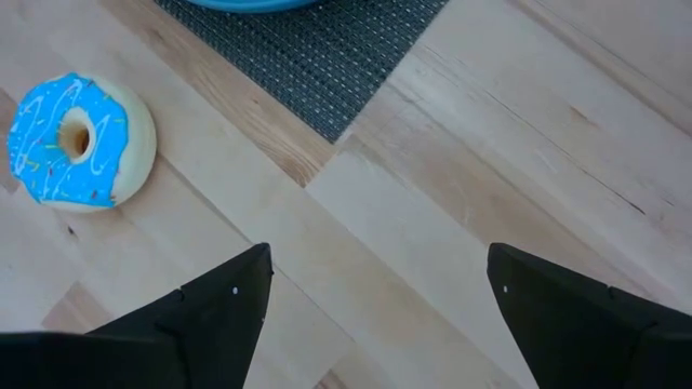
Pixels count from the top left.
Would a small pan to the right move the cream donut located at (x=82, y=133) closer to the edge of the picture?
yes
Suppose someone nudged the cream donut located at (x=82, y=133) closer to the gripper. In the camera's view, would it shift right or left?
right
